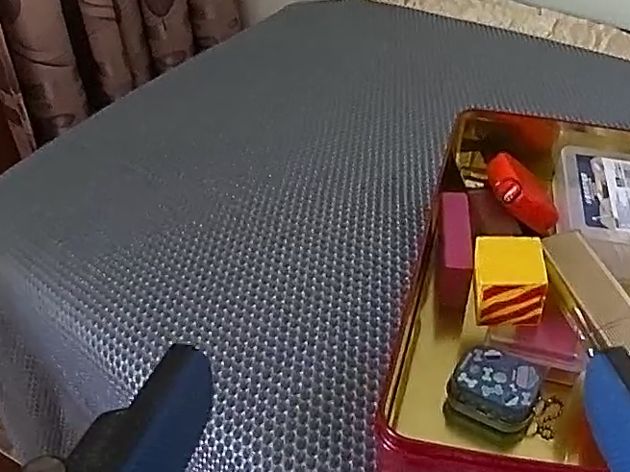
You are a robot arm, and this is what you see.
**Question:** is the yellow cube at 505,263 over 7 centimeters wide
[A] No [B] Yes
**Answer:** [A] No

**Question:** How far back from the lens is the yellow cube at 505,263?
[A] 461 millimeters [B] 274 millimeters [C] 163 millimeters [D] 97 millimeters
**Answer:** [B] 274 millimeters

